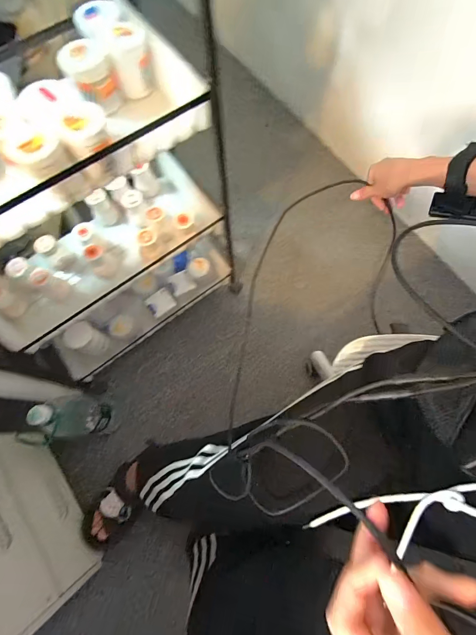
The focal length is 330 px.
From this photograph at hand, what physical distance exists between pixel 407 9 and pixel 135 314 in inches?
37.88

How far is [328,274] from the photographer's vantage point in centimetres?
105.3

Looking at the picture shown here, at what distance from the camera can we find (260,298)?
3.324ft

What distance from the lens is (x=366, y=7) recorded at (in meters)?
0.812

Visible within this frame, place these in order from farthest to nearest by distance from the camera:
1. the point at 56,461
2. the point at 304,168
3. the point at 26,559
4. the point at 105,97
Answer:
1. the point at 304,168
2. the point at 56,461
3. the point at 26,559
4. the point at 105,97

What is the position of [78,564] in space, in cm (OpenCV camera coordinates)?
(-33.4, 52.1, 70.9)

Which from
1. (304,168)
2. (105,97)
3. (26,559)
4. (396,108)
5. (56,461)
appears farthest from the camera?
(304,168)

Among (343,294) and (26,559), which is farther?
(343,294)

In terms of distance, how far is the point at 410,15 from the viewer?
759 mm

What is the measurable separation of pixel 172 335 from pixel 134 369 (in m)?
0.146

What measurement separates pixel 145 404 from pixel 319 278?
0.649 m

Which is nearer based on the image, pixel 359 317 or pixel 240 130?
pixel 359 317

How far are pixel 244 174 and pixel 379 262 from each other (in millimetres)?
546

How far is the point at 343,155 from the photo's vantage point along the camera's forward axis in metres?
1.109

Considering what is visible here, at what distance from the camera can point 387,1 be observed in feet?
2.538

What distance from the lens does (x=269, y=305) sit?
3.303ft

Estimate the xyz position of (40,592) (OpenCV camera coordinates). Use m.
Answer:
(-0.345, 0.483, 0.593)

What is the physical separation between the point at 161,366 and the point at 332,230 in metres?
0.678

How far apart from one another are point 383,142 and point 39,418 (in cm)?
114.6

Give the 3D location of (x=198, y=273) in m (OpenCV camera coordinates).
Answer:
(-0.101, -0.113, 0.866)

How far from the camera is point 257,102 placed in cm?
123.3

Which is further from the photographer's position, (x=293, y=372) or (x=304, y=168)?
(x=304, y=168)

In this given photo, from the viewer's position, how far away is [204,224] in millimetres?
704
